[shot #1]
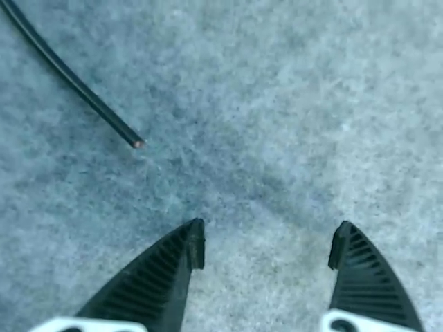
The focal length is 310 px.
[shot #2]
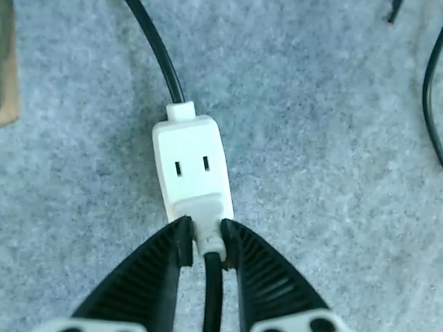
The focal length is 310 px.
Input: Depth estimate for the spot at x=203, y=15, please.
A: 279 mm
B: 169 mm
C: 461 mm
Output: B: 169 mm
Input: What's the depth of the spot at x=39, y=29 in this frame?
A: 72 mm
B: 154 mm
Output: B: 154 mm
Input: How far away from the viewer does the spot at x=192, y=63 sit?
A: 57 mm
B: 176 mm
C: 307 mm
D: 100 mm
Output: B: 176 mm
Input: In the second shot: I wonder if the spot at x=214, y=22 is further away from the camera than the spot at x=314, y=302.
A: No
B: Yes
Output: B: Yes
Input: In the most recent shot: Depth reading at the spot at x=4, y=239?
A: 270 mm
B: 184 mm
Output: B: 184 mm
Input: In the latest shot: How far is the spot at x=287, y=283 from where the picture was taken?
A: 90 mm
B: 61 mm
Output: A: 90 mm
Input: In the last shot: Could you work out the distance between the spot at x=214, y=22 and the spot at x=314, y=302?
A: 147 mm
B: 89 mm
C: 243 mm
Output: A: 147 mm
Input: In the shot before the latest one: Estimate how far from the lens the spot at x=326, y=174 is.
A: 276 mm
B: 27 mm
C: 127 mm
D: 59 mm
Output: C: 127 mm
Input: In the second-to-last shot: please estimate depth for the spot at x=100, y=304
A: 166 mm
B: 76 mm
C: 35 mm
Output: B: 76 mm
